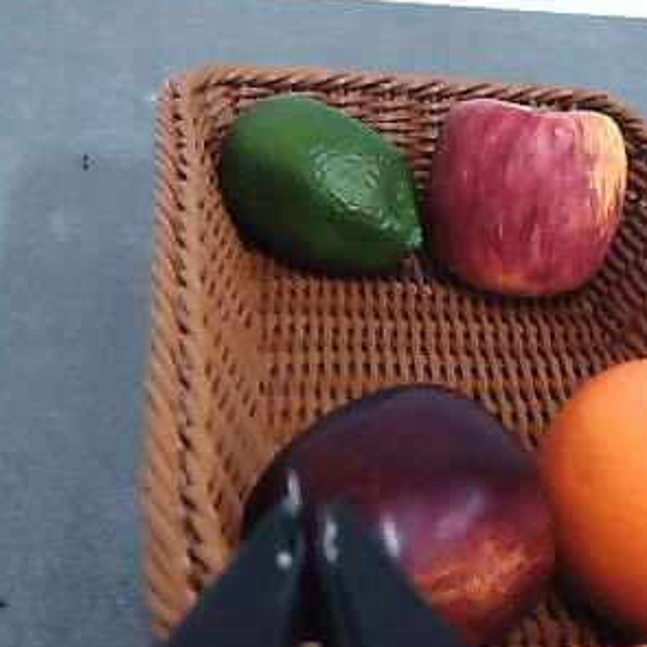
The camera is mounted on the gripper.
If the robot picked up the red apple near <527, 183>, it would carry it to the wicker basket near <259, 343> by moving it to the left in the frame.
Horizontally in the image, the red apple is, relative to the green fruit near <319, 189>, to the right.
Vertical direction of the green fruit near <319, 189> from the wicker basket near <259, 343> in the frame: up
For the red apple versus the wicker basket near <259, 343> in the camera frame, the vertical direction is up.
